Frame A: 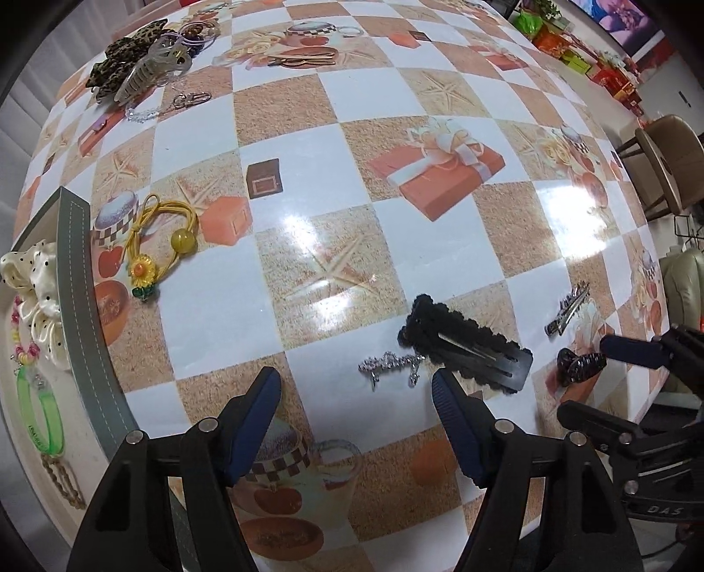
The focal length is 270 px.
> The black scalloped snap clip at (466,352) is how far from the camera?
Estimated at 13.5 cm.
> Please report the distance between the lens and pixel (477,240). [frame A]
About 15.0 cm from the camera.
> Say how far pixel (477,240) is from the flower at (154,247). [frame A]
Best guess: 19.4 cm.
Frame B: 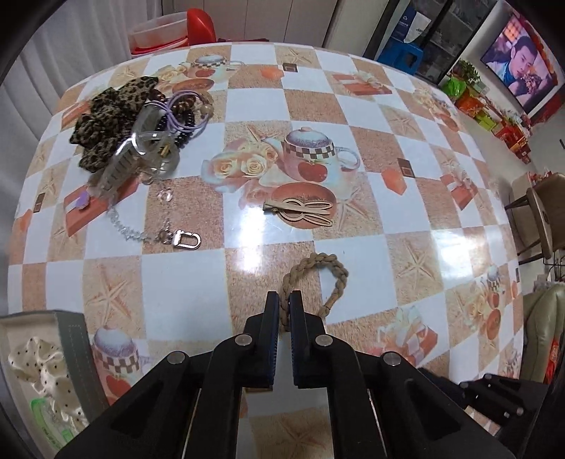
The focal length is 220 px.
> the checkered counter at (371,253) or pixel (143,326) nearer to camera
I'd say pixel (143,326).
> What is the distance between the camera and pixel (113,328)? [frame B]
Close to 12.1 cm.
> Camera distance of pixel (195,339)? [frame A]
About 12.5 cm.
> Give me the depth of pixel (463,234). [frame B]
Maybe 20.1 cm.
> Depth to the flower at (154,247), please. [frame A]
The depth is 12.8 cm.
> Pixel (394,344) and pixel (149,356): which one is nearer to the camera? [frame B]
Pixel (149,356).
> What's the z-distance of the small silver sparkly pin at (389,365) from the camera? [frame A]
It's about 13.4 cm away.
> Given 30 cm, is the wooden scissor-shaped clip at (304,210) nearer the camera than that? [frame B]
Yes.
